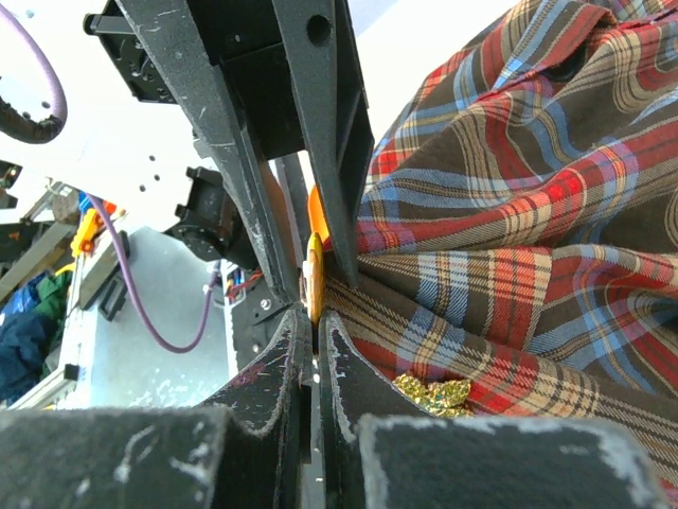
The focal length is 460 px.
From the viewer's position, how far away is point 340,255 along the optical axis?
15.3 cm

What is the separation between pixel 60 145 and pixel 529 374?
0.429 meters

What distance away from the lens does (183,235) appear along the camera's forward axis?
0.502 m

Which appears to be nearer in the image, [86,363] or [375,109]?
[375,109]

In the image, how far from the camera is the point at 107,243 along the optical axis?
0.916 m

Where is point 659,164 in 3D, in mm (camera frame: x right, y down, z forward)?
(171, -48, 246)

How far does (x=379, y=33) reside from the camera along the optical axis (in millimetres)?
637

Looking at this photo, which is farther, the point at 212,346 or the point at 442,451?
the point at 212,346

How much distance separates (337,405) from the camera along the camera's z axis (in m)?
0.076

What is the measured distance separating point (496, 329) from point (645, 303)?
0.293 feet

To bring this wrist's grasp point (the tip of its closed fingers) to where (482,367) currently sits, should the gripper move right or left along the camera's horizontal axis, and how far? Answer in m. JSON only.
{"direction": "right", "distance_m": 0.060}

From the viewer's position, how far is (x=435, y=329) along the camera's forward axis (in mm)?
168

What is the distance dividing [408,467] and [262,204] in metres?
0.132

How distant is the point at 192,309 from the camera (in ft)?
2.161

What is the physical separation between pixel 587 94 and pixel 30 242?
3510 mm

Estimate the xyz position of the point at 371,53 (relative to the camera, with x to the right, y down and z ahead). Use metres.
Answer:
(0.044, -0.277, 0.634)

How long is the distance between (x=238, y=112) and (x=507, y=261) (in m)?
0.117

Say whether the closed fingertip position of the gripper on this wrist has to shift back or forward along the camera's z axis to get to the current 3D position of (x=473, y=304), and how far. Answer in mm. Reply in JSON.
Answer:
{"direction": "forward", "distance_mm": 27}

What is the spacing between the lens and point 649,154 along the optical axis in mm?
247

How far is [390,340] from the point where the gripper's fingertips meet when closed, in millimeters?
35

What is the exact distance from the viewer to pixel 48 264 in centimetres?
305.8

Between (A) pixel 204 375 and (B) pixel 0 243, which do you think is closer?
(A) pixel 204 375

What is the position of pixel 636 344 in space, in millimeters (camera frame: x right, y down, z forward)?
(135, 41, 209)

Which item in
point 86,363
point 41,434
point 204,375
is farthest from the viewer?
point 86,363

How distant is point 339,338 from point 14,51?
1.013 feet

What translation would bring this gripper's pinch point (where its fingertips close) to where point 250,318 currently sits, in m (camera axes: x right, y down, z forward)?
(-0.103, 0.058, 0.419)

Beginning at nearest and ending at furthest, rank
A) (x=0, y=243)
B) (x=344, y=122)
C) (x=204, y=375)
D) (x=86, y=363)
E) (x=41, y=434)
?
(x=41, y=434)
(x=344, y=122)
(x=204, y=375)
(x=86, y=363)
(x=0, y=243)
